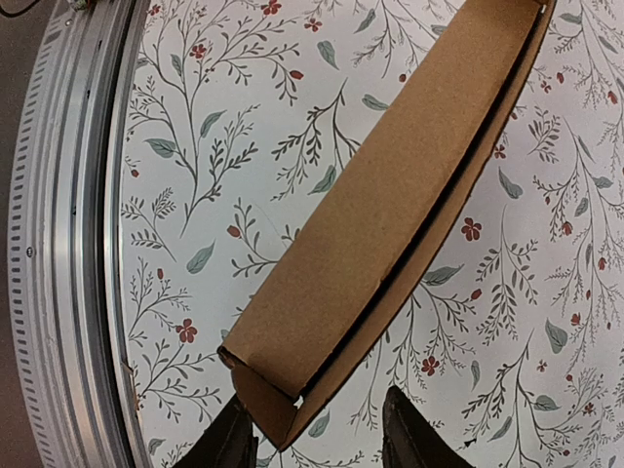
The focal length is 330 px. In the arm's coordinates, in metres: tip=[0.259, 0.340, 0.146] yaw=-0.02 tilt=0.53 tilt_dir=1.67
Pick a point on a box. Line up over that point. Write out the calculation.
Box: at (343, 280)
Spot straight below the gripper: (318, 398)
Gap right in the picture ≈ 0.008 m
Gap up in the picture ≈ 0.038 m
Picture right, in the arm's axes = (cos(yaw), sin(yaw)) = (cos(-0.02), sin(-0.02)) = (1.000, -0.020)
Picture up, in the arm's axes = (-sin(yaw), cos(yaw)) = (0.020, 1.000)
Move = gap right * picture right + gap up * picture up = 0.008 * (1.000, -0.020) + 0.038 * (0.020, 1.000) = (0.009, 0.038) m
Target = tip + move = (0.259, 0.340) + (0.009, 0.038) = (0.268, 0.378) m
Distance to move = sqrt(0.009^2 + 0.038^2) = 0.039 m
Already lined up (within 0.02 m)? 0.039 >= 0.02, so no
